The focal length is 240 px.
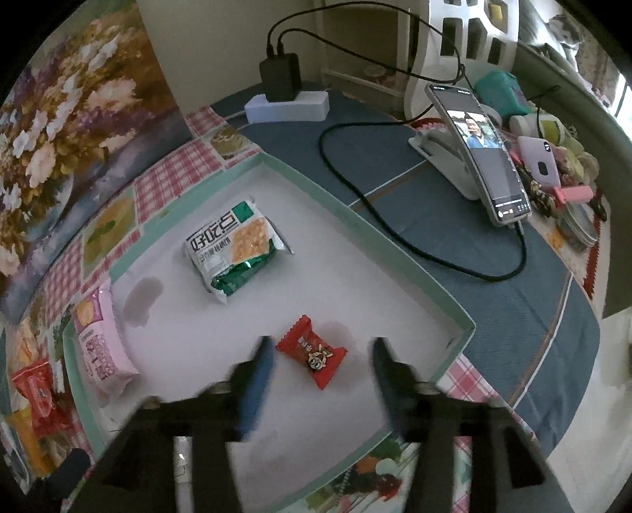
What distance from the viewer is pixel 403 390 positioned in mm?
76

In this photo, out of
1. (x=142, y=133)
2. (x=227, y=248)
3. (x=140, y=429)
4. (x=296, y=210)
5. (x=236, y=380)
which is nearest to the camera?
(x=140, y=429)

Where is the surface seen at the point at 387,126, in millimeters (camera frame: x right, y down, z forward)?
(89, -199, 266)

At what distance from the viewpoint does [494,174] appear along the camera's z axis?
0.568ft

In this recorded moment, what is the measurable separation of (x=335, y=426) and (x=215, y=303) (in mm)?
124

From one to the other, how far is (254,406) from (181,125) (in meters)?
0.390

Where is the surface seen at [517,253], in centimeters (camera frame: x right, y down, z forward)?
(18.9, -2.3, 17.5)

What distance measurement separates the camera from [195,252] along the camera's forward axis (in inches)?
6.52

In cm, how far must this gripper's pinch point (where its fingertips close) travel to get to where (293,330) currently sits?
3.0

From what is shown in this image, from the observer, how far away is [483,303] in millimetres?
160

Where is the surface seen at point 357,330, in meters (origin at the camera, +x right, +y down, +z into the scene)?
(0.025, 0.035, 0.158)

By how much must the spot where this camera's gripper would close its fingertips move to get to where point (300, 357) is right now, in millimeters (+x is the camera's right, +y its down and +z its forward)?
(-13, 12, 14)

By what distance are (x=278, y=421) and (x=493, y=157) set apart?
0.296 metres

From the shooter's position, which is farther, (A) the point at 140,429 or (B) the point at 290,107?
(B) the point at 290,107

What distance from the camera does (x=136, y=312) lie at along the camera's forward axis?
6.96 inches

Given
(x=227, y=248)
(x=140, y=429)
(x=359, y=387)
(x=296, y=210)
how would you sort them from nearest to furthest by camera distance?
(x=140, y=429), (x=359, y=387), (x=227, y=248), (x=296, y=210)

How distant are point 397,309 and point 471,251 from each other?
0.091m

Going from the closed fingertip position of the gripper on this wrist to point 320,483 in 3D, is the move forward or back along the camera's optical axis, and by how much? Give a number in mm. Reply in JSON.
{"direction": "back", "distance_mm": 25}

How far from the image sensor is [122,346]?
14.5 centimetres

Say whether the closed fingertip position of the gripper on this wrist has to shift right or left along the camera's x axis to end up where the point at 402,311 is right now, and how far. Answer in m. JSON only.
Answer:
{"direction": "right", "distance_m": 0.056}

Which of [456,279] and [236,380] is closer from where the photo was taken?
[236,380]

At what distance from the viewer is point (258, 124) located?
0.948 feet

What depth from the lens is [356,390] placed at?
0.142 metres

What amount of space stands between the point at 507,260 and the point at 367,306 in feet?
0.470

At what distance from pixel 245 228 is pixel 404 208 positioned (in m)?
0.137

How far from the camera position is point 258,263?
0.549ft

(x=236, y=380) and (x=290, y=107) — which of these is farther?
(x=290, y=107)
